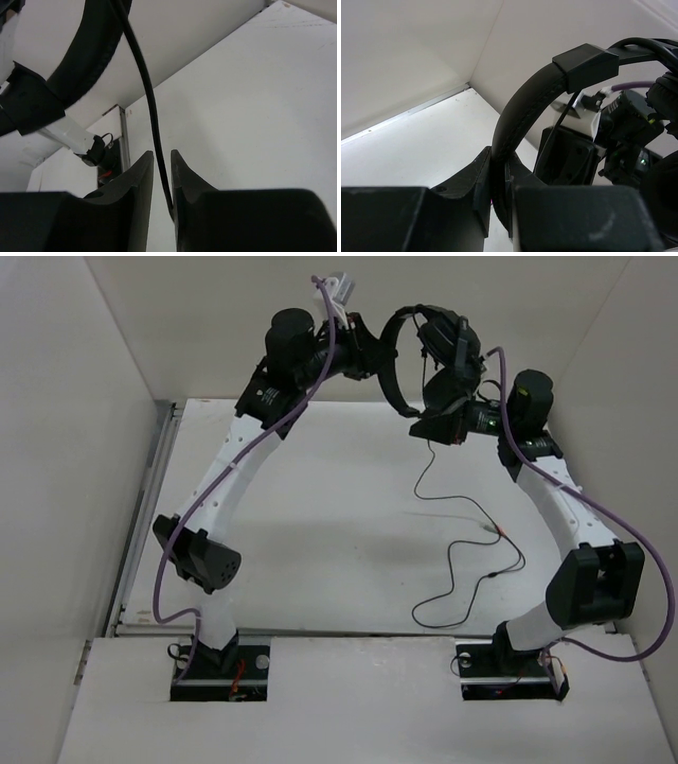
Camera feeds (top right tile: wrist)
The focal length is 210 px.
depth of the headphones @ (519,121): 10.5 centimeters
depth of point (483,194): 7.5 centimeters
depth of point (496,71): 81.2 centimeters
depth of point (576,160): 25.0 centimeters
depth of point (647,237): 3.1 centimeters
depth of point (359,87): 47.0 centimeters
